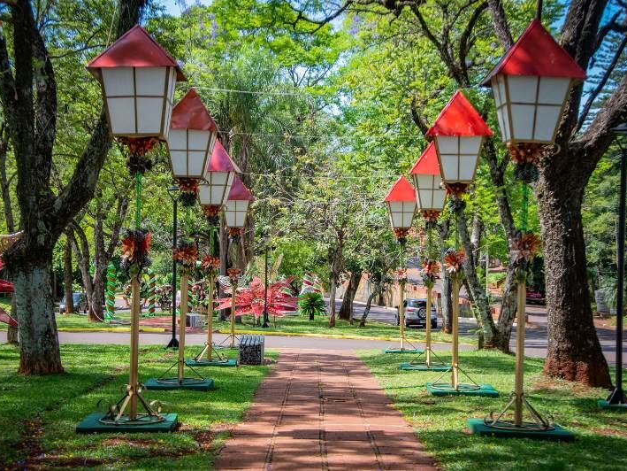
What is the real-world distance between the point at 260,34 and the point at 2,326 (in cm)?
1557

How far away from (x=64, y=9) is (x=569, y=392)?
13003 mm

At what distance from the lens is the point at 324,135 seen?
1227 inches

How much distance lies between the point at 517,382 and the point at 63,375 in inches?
290

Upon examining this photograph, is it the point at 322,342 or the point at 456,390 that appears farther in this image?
the point at 322,342

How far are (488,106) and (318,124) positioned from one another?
15.8m

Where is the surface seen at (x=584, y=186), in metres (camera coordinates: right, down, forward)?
(4.52, -0.82, 11.10)

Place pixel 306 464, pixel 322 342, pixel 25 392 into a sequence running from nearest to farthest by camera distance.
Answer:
pixel 306 464
pixel 25 392
pixel 322 342

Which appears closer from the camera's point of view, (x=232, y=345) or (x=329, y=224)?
(x=232, y=345)

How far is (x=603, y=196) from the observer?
42.0m

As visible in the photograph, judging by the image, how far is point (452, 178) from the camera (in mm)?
10046

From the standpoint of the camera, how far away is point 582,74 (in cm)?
725

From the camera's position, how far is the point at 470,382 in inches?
480

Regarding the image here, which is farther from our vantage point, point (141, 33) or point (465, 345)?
point (465, 345)

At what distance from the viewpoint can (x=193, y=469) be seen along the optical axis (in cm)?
604

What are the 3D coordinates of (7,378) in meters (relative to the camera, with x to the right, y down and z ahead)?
(-4.91, 2.29, 10.47)

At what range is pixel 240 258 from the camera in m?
29.0

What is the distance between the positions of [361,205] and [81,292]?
2666cm

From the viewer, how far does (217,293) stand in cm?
2977

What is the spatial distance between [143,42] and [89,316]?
23126 millimetres

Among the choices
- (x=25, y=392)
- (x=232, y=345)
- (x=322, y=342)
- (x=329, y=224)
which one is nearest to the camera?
(x=25, y=392)

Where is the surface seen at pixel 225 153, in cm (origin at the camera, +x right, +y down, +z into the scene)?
(-168, -155, 1248)

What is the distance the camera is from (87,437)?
23.0ft
